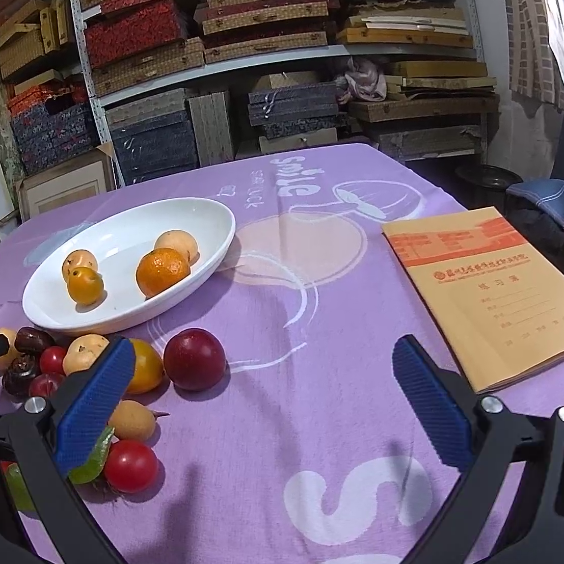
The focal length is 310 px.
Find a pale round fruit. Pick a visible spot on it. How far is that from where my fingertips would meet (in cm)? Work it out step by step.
Where the fingertips would meet: at (265, 337), depth ≈ 12.9 cm
Pale round fruit: at (167, 239), depth ≈ 30.7 cm
Ahead = object depth − fingertip depth = 30.7 − 12.9 = 17.8 cm
Right of the fingertips ≈ -9.8 cm
Down from the fingertips ≈ -4.9 cm
Total distance = √(ahead² + right² + down²) = √(17.8² + (-9.8)² + (-4.9)²) = 20.9 cm
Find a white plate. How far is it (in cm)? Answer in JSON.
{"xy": [125, 236], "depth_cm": 40.5}
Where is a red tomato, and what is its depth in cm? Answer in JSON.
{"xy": [130, 468], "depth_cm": 12.0}
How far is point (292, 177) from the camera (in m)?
0.542
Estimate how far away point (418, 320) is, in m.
0.209
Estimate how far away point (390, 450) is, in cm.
13.2
